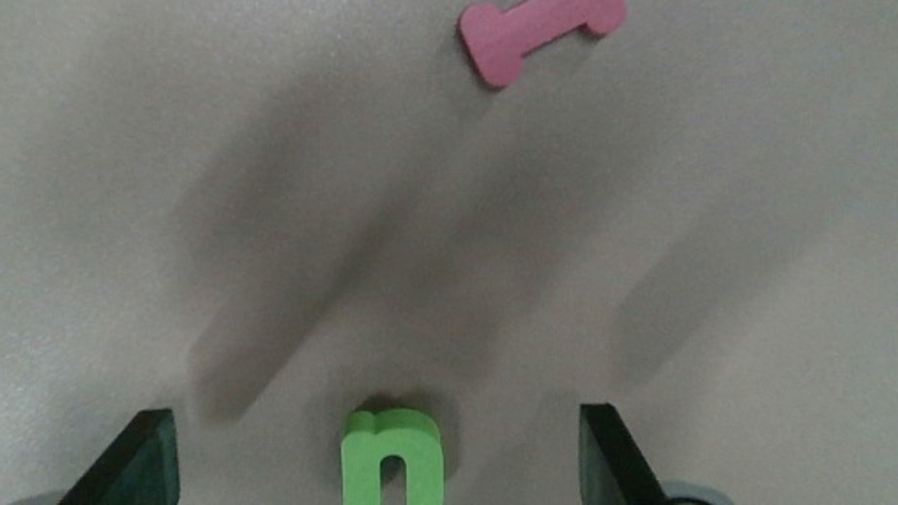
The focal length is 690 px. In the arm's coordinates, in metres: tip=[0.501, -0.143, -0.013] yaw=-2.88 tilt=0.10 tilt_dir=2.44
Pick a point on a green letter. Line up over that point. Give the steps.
Green letter: pixel (363, 470)
Where the gripper would land: (379, 417)
Offset right in the picture ≈ -0.003 m
Offset up in the picture ≈ -0.005 m
Picture right, in the arm's axes = (cos(yaw), sin(yaw)) = (cos(-2.88), sin(-2.88)) = (-0.966, -0.259)
Picture up, in the arm's axes = (-sin(yaw), cos(yaw)) = (0.259, -0.966)
Move = offset right · picture right + offset up · picture up = -0.003 · (-0.966, -0.259) + (-0.005) · (0.259, -0.966) = (0.002, 0.006) m
New position = tip + move = (0.501, -0.143) + (0.002, 0.006) = (0.503, -0.137) m
Length of the move = √(0.002² + 0.006²) = 0.006 m
Lined up before the move (within 0.02 m)? 0.006 < 0.02, so yes
